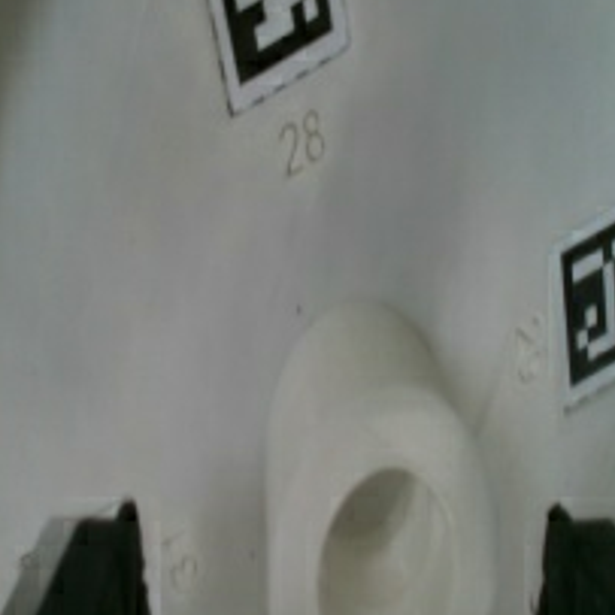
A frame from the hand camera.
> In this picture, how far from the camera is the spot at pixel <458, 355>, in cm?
11.3 cm
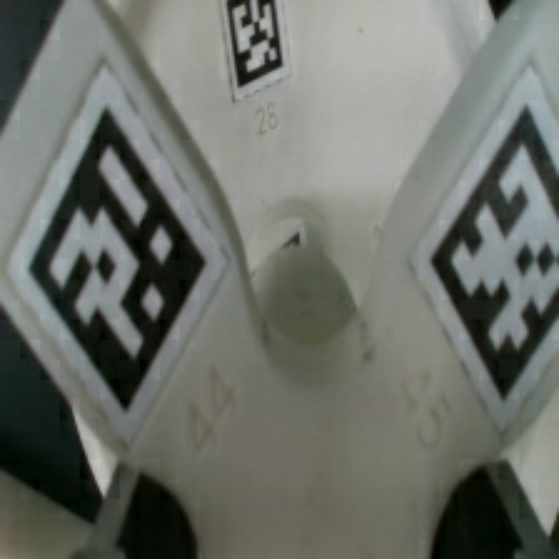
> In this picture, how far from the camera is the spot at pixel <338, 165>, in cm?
17.6 cm
